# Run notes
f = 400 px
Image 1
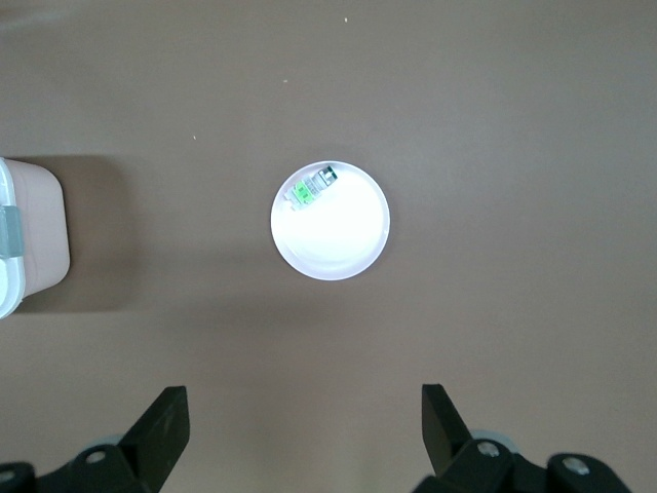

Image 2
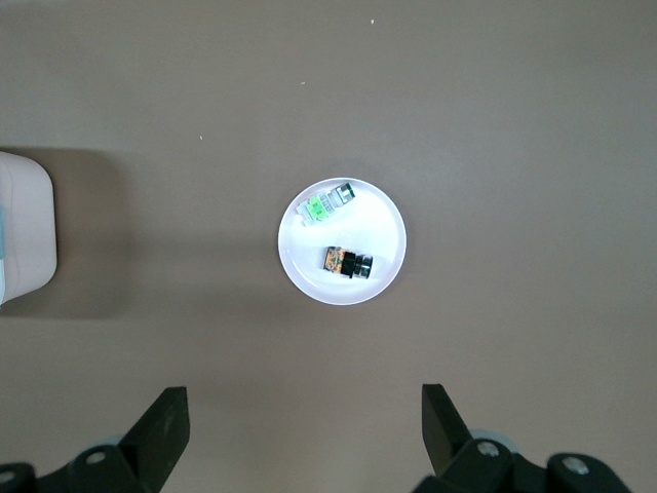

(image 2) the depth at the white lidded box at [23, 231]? around 0.509 meters
